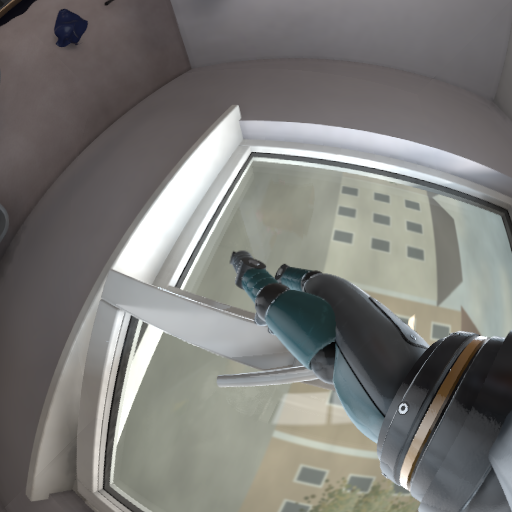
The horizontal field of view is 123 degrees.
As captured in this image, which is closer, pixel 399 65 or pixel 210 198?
pixel 210 198

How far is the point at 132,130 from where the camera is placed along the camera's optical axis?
998 mm

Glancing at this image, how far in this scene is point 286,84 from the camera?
39.06 inches

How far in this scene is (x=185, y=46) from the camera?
144.3 cm

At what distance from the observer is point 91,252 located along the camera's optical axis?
0.569 meters

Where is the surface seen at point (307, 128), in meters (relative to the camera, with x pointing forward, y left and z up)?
(0.749, -0.182, 0.451)

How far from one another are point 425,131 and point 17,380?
159.5cm

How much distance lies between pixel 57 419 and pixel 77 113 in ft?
4.744

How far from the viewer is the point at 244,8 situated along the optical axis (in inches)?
42.09

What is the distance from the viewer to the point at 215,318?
0.319 metres

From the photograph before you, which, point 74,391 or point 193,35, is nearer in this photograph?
point 74,391

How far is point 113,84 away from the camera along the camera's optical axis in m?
1.054

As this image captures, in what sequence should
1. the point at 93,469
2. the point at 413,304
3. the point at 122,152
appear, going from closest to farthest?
the point at 93,469
the point at 122,152
the point at 413,304

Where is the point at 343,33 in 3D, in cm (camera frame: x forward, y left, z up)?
(105.8, -60.5, 153.7)

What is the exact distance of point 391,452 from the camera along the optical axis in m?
0.043

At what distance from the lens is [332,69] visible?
1.108 m

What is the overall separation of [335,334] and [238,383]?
19.4 cm

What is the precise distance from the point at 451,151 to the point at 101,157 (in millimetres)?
1458

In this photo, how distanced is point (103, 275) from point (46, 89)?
120.6 centimetres

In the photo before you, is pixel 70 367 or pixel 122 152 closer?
pixel 70 367

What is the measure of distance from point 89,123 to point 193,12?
4.125ft

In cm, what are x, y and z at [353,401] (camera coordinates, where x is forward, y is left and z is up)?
(6.6, -3.3, -4.9)

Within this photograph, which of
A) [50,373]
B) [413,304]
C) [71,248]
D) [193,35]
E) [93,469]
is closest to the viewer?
[93,469]
